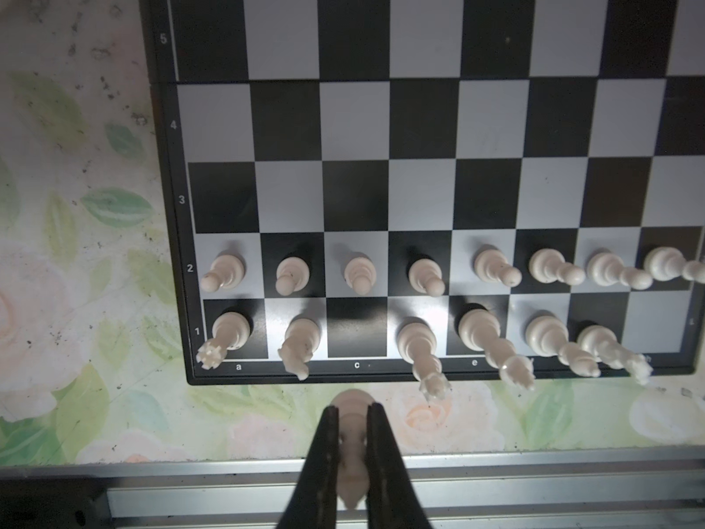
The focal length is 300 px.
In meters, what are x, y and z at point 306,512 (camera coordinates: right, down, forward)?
(-0.009, 0.046, 0.061)

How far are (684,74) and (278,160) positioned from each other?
0.626 ft

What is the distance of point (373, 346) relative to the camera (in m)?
0.159

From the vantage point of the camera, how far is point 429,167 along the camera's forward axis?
140 millimetres

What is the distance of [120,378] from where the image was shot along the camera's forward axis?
18.2 centimetres

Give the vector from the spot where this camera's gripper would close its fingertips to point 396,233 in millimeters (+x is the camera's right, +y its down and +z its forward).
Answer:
(22, -62, 51)

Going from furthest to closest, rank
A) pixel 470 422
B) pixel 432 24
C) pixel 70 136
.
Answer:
pixel 470 422 > pixel 70 136 > pixel 432 24

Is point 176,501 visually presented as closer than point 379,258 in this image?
No

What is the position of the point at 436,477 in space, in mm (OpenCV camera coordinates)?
(56, 132, 202)

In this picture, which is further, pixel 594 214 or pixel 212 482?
pixel 212 482

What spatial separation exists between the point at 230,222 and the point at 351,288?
0.067 m

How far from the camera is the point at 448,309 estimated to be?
0.155m

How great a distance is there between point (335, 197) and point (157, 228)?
0.331 feet

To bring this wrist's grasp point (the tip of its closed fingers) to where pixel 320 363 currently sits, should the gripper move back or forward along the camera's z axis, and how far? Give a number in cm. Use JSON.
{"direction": "forward", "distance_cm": 6.6}

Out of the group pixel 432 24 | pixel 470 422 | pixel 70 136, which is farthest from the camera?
pixel 470 422

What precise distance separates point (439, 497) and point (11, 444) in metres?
0.281

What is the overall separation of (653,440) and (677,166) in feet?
0.536

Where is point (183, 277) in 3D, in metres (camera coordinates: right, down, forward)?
(-0.086, 0.006, 0.152)

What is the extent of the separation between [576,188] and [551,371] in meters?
0.092

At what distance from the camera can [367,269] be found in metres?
0.142

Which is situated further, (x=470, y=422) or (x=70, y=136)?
(x=470, y=422)

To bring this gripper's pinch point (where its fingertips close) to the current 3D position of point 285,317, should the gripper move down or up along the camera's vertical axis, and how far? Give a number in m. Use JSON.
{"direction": "up", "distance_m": 0.023}

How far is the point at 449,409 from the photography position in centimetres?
18.8

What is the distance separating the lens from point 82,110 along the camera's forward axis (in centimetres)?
14.9

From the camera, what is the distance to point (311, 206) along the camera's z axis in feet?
0.472

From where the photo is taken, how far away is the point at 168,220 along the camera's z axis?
14.6 centimetres

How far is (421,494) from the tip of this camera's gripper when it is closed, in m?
0.152
